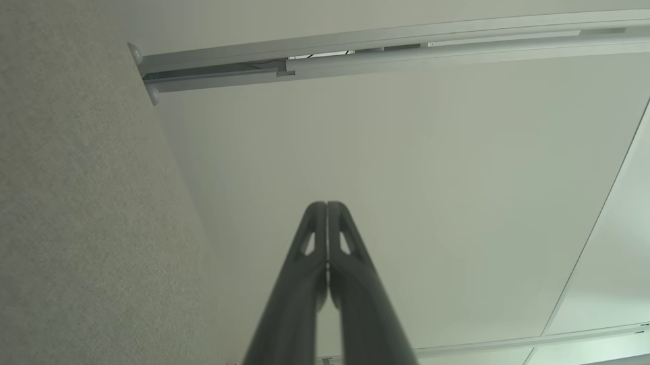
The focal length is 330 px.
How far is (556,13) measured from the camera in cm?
57.7

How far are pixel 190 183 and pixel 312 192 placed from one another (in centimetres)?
27.1

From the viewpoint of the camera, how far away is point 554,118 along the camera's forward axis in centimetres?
68.6

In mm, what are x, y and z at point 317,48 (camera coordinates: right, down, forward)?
(-14, -238, 592)

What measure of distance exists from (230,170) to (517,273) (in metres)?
0.84

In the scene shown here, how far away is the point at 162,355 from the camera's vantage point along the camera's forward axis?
28.7 cm

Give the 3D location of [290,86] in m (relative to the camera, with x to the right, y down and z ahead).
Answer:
(-0.066, -0.182, 0.631)

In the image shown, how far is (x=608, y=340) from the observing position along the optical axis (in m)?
1.13

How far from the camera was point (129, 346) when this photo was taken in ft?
0.80

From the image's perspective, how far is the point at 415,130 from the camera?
0.69m

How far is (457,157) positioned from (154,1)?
0.65 meters

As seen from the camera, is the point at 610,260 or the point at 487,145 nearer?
the point at 487,145

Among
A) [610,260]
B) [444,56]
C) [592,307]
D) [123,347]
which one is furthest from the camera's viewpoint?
[592,307]

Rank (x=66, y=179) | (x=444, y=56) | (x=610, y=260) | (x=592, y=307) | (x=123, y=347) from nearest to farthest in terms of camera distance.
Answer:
1. (x=66, y=179)
2. (x=123, y=347)
3. (x=444, y=56)
4. (x=610, y=260)
5. (x=592, y=307)

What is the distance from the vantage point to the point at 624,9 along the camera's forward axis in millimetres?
578

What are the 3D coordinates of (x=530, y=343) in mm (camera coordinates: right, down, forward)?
(710, 560, 1098)

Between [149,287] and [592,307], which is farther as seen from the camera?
[592,307]

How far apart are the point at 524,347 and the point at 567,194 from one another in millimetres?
641

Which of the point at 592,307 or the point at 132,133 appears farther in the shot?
the point at 592,307

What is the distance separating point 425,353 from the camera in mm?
1085

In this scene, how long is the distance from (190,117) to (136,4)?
8.09 inches

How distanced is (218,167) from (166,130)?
12.6 centimetres

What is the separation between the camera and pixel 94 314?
0.697 feet
